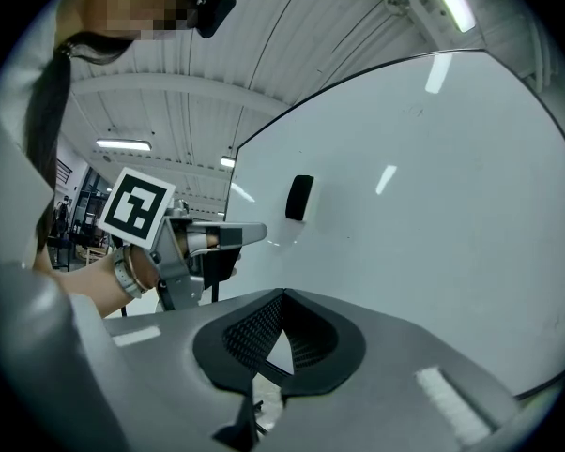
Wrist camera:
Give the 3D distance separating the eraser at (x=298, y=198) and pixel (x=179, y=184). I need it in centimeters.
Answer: Roughly 424.4 cm in a straight line.
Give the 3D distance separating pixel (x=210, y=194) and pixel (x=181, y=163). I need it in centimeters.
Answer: Roughly 148.4 cm in a straight line.
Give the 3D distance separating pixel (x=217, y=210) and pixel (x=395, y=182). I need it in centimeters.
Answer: Roughly 487.3 cm in a straight line.
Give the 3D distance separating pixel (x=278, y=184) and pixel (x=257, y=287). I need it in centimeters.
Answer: Roughly 31.1 cm in a straight line.
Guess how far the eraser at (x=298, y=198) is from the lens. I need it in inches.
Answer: The depth is 12.8 in.
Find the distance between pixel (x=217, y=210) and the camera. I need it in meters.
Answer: Around 4.453 m.
